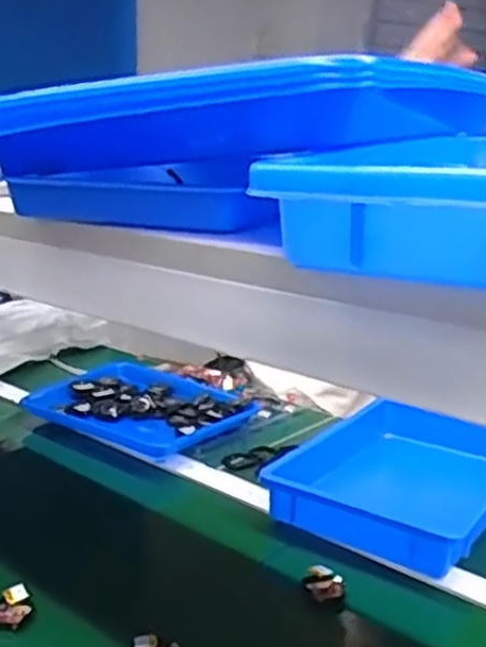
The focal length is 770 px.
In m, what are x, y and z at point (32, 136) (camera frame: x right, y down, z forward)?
(-0.123, -0.108, 0.456)

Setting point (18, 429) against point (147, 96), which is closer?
point (147, 96)

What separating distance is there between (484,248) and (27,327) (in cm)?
114.0

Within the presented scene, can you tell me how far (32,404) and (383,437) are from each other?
54.0 cm

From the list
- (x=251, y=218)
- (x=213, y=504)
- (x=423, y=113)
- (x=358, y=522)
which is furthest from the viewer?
(x=213, y=504)

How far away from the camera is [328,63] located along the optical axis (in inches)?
13.88

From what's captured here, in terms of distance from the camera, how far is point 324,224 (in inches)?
12.49

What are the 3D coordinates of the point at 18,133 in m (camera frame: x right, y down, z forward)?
(-0.126, -0.106, 0.438)

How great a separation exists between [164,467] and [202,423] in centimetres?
10.9

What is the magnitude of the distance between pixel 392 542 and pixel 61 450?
58.7 centimetres

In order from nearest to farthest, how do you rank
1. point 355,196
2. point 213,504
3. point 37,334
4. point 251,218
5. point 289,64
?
point 355,196, point 289,64, point 251,218, point 213,504, point 37,334

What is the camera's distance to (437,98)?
1.894 feet

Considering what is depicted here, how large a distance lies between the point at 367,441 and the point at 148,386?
0.361m

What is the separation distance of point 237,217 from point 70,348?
3.644ft

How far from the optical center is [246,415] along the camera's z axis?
1.163 m

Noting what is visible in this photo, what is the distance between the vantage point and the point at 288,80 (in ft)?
1.153

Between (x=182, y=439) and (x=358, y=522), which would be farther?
(x=182, y=439)

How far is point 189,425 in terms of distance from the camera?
44.44 inches

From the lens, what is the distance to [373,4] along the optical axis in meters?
2.760

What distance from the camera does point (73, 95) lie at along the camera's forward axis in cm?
39.2

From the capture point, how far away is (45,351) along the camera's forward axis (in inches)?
54.85

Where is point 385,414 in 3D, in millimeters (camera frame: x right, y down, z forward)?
(207, 135, 1140)

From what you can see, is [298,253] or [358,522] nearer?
[298,253]
